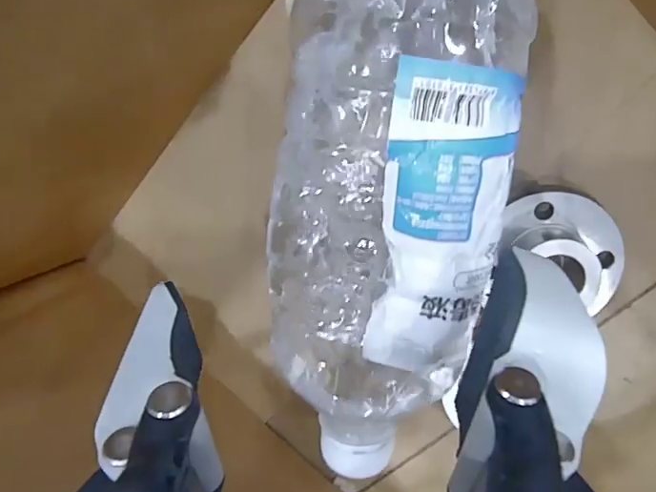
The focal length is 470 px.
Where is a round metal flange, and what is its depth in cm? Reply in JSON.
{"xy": [563, 226], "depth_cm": 17.1}
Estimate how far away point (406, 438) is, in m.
0.219
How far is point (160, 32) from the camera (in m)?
0.137
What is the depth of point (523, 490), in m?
0.069
